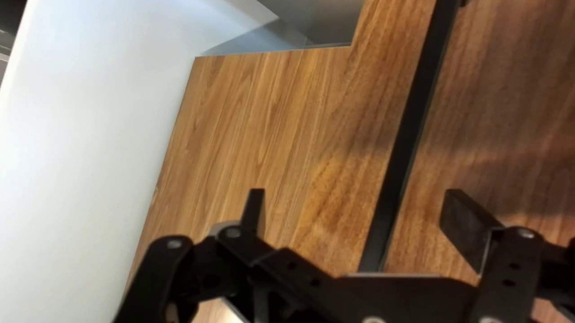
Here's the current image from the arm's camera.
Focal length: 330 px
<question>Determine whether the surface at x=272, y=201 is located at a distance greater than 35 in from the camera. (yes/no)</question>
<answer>No</answer>
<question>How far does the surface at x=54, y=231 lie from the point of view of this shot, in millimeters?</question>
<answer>It's 691 mm away.</answer>
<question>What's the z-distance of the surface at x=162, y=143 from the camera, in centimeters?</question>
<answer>Somewhere near 78.9 cm.</answer>
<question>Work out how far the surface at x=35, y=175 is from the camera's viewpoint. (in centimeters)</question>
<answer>Looks like 66.1 cm.</answer>
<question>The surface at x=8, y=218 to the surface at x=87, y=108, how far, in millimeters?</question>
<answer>About 260 mm.</answer>
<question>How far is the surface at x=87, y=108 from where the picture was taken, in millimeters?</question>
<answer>693 mm, roughly.</answer>
